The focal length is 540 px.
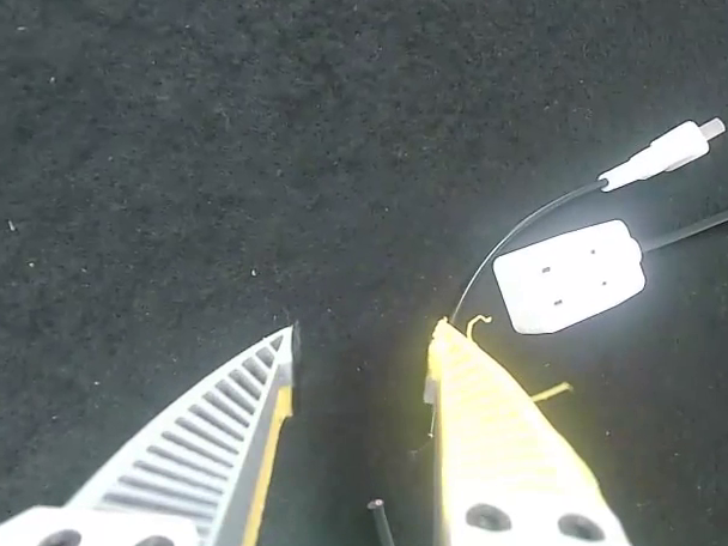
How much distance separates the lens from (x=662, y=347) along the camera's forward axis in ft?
0.706

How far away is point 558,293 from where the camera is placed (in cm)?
18.2

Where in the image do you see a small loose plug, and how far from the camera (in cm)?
(660, 153), 20.9 cm

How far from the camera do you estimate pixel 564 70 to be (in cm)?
21.9

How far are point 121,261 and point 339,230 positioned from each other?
0.069 meters

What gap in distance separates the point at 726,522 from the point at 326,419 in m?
0.163

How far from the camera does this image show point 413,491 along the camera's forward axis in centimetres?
17.9

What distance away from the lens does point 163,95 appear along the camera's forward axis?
175mm

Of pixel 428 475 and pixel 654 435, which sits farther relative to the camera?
pixel 654 435

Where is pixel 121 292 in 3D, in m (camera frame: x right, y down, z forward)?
(-0.073, 0.006, 0.164)

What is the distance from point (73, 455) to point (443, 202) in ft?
0.465

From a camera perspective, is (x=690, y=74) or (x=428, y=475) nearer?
(x=428, y=475)

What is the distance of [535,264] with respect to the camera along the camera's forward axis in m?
0.181

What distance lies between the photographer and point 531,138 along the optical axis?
210mm

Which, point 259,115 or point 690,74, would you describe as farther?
point 690,74

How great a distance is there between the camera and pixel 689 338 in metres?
0.219

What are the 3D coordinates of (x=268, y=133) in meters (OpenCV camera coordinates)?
(-0.032, -0.047, 0.182)

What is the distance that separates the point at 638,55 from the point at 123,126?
0.206 metres
